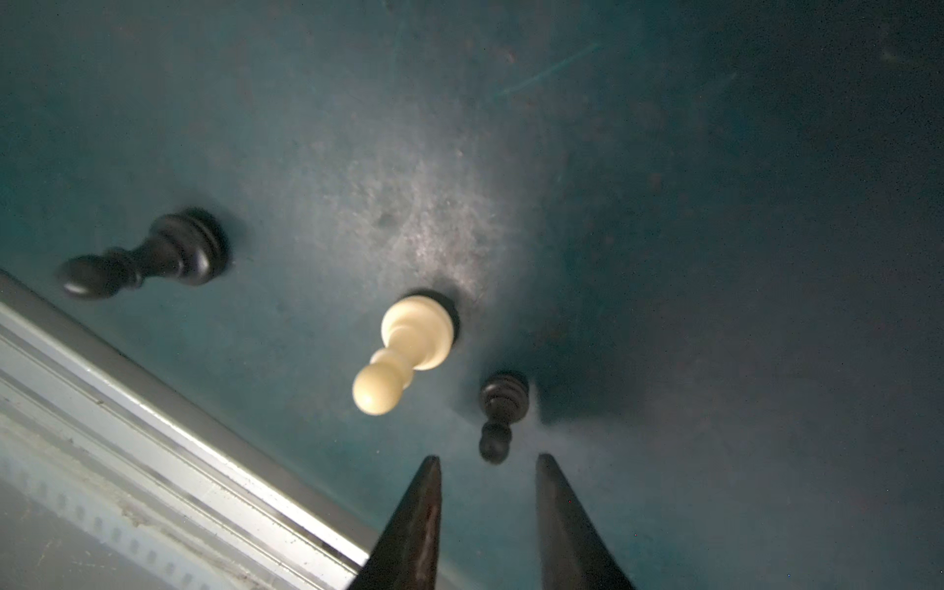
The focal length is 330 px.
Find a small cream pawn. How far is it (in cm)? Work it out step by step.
Pixel: (418, 322)
Endpoints: (379, 414), (432, 299)
Size in the image = √((432 - 379)² + (414 - 299)²) = 127 px
Physical size ≈ 3.3 cm
Depth = focal length · physical size / size in the image = 330 · 3.3 / 127 = 8.6 cm
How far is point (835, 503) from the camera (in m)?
0.10
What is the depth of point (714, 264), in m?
0.08
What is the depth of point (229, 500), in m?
0.16
